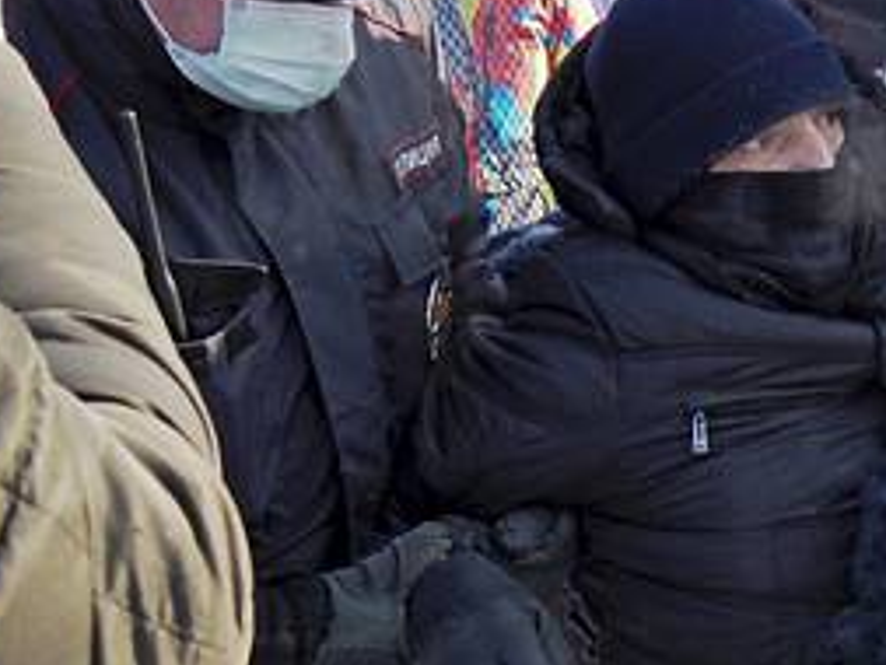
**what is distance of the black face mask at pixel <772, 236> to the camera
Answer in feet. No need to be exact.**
Roughly 7 ft.

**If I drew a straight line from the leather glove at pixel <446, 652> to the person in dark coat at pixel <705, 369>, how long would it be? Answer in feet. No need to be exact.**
Roughly 1 ft.

